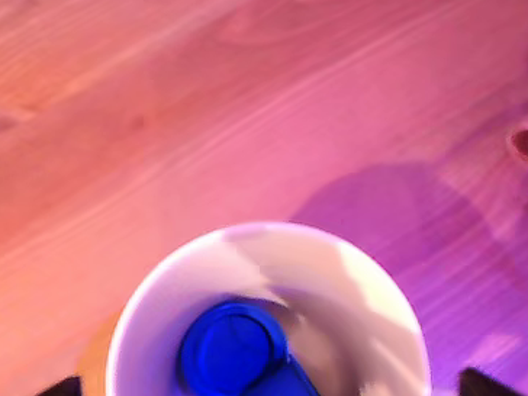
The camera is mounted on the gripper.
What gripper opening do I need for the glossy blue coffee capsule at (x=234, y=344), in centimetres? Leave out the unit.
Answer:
3.6
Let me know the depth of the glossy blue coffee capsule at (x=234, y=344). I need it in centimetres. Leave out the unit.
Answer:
21.8
